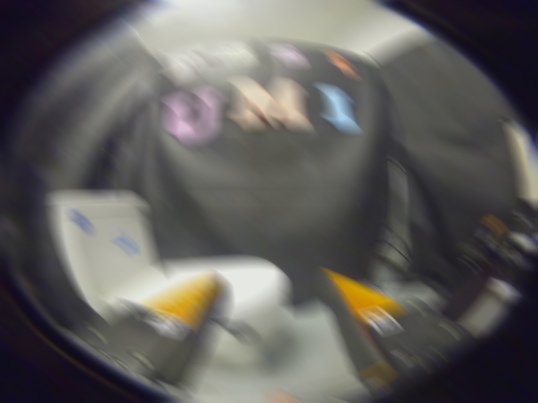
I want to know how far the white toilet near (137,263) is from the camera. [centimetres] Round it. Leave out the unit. 45
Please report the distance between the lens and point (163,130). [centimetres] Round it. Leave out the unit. 77
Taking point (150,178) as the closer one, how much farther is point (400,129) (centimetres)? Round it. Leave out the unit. 12
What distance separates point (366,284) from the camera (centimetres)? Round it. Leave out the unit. 94
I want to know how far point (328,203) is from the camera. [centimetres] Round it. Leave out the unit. 82
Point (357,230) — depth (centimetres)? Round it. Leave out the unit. 85
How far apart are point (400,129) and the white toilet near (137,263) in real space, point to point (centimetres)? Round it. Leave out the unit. 156
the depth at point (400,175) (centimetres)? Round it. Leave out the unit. 91
